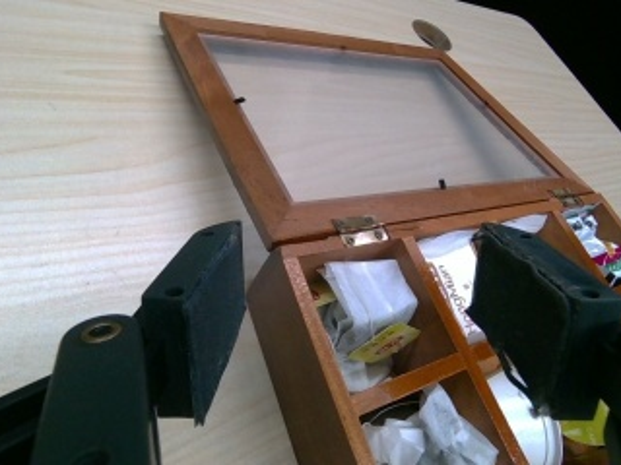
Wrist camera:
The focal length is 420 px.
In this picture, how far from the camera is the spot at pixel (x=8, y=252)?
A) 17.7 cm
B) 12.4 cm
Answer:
A
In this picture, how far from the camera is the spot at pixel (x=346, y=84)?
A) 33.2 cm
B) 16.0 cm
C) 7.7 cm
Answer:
A
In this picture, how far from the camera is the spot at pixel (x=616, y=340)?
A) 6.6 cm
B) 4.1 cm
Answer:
A
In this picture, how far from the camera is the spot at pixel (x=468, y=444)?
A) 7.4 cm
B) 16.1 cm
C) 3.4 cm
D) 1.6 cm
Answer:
B
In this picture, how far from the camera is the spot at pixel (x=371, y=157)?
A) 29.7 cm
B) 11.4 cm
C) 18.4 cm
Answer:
A
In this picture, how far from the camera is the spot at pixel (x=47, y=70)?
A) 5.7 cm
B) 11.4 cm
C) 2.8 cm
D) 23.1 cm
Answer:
D
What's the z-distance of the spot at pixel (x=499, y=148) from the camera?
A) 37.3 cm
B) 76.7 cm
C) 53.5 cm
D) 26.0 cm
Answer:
A
